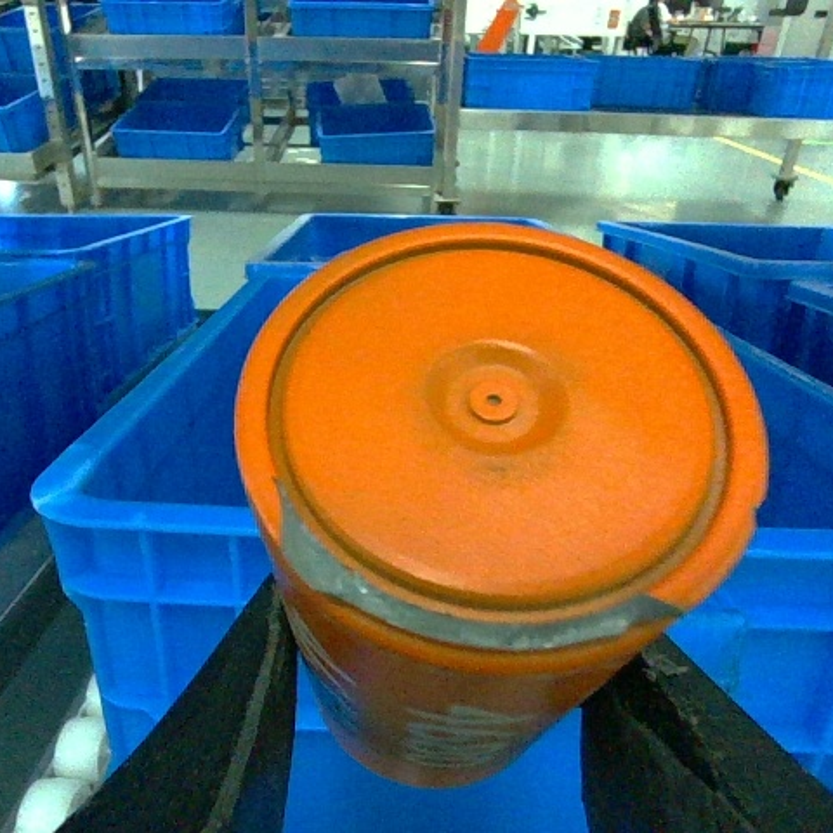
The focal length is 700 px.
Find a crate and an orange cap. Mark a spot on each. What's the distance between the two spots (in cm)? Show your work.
Crate: at (734, 269), depth ~ 62.6 cm
Orange cap: at (507, 426), depth ~ 6.3 cm
Difference in the image plane ~ 35.8 cm
Depth difference = 62.6 - 6.3 = 56.3 cm
Total distance = sqrt(difference in the image plane**2 + depth difference**2) = sqrt(35.8**2 + 56.3**2) = 66.7 cm
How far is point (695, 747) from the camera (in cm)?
6.9
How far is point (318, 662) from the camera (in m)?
0.07
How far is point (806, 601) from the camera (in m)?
0.20
